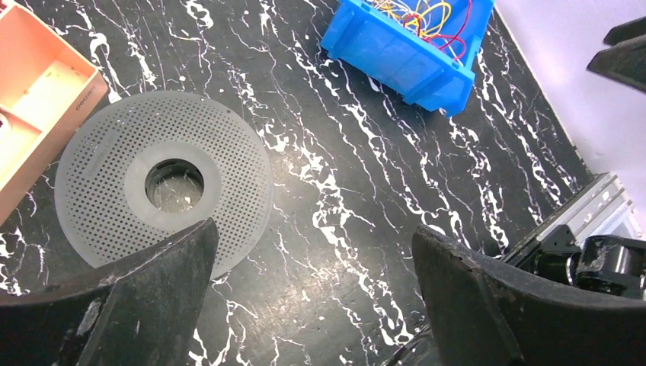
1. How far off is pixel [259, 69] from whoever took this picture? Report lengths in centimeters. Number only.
44.8
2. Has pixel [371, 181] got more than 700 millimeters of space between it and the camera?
no
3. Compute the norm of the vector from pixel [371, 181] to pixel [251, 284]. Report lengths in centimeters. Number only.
21.6
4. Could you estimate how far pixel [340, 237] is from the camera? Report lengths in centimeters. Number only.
44.2
